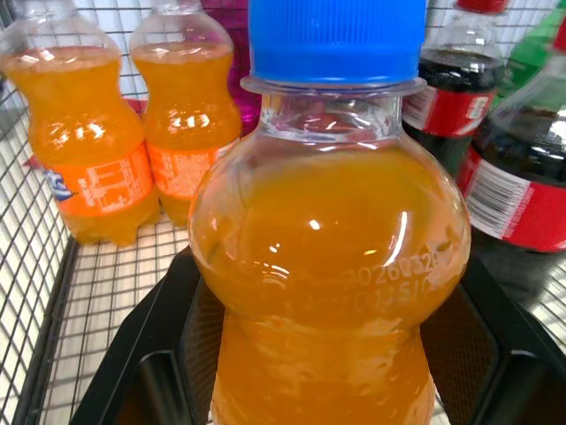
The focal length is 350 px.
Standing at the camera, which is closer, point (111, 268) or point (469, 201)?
point (469, 201)

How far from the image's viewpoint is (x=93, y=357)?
0.179 meters

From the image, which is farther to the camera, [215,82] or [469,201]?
[215,82]

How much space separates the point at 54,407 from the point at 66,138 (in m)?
0.137

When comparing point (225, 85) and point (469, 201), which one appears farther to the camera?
point (225, 85)

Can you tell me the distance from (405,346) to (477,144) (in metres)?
0.117

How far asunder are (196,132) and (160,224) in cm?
8.6

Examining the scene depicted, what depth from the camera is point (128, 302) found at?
208 mm

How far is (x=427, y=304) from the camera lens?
0.064 meters

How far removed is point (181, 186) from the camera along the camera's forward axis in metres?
0.230

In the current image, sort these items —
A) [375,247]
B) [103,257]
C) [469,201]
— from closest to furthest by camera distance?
[375,247]
[469,201]
[103,257]

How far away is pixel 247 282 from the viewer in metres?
0.063

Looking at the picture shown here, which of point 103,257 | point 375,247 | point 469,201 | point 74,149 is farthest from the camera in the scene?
point 103,257

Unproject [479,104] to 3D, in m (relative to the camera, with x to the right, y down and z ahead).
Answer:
(0.131, -0.072, 0.229)

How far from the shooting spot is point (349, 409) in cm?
7.7

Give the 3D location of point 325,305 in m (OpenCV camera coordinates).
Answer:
(0.007, 0.016, 0.061)

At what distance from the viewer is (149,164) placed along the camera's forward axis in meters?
0.232

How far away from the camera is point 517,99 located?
0.476 feet

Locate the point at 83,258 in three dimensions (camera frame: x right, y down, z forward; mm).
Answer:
(-134, 31, 234)

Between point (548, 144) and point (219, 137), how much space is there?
6.65 inches

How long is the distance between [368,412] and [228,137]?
0.183m

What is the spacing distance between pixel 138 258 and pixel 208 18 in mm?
158

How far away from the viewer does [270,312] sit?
0.064 m
